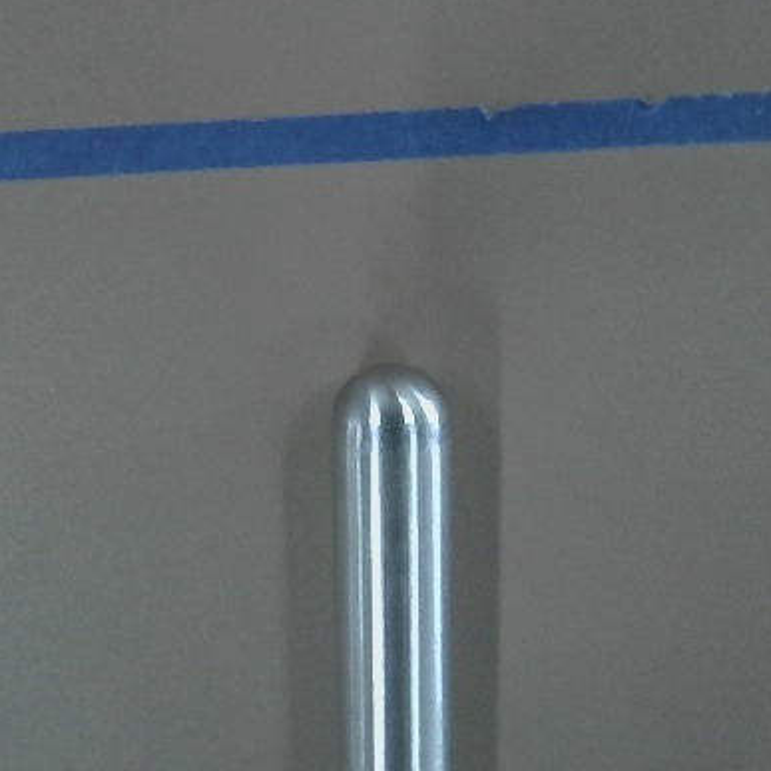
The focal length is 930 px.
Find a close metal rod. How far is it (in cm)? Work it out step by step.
Location: (391, 413)
Opposite edges: (341, 567), (447, 567)
Apparent size = 447 - 341 = 106 px
True size ≈ 2.2 cm
Distance from the camera = focal length · true size / apparent size = 930 · 2.2 / 106 = 19.3 cm
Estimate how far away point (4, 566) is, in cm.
21.2
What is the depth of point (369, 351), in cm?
19.8
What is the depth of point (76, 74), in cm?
18.4
